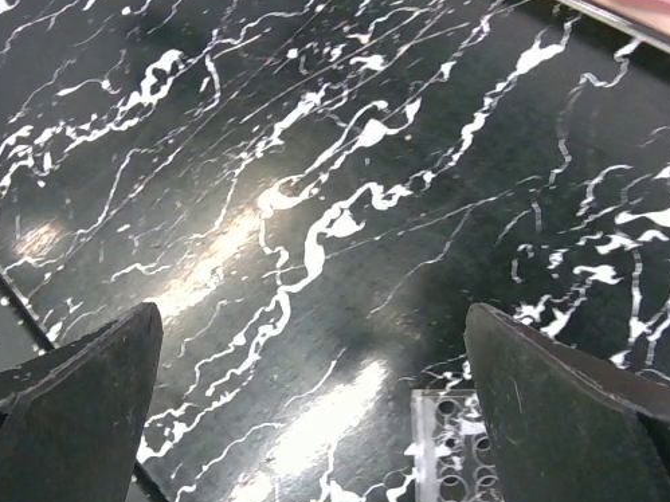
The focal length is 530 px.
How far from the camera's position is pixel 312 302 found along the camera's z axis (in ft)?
1.07

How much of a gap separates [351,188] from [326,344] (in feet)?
0.32

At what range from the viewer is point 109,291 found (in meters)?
0.35

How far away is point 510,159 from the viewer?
31.9 centimetres

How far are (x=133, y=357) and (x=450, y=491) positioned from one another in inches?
9.29

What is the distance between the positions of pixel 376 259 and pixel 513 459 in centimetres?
21.4

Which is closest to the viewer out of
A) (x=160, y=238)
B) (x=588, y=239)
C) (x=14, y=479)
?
(x=14, y=479)

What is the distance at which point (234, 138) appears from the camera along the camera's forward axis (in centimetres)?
35.2

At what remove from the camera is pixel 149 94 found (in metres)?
0.37

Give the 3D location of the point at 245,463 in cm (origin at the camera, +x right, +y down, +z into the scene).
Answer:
(-5.6, 13.1, 32.2)

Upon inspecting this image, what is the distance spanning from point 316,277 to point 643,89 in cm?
22.4

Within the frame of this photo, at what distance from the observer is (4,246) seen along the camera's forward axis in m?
0.37

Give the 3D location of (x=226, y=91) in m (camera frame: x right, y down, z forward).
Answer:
(-0.075, -0.109, 0.357)

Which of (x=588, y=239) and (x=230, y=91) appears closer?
(x=588, y=239)

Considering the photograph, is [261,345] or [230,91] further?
[230,91]

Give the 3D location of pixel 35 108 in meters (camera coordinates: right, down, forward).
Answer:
(-0.224, -0.107, 0.383)

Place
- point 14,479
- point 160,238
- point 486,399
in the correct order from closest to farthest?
point 14,479
point 486,399
point 160,238

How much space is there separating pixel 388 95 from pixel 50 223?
0.25m

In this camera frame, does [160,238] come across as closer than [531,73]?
No

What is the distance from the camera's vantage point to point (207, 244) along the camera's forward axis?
345mm

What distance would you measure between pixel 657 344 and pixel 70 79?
42.3 centimetres

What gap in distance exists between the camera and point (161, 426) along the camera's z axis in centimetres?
33.4

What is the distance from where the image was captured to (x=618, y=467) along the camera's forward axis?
0.246 feet
